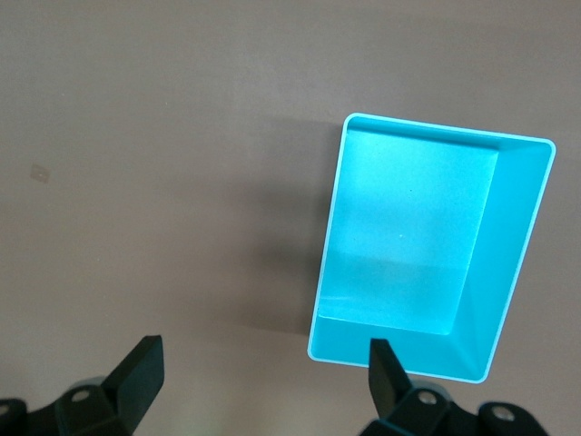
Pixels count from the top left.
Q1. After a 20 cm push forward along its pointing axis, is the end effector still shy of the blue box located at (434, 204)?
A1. yes

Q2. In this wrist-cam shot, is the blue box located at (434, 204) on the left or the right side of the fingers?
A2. Right for the blue box located at (434, 204).

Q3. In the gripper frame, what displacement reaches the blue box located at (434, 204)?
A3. Shift 22.3 cm to the right, 4.0 cm up and 35.7 cm forward.

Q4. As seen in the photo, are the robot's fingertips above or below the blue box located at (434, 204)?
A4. The robot's fingertips appear below the blue box located at (434, 204) in the photo.

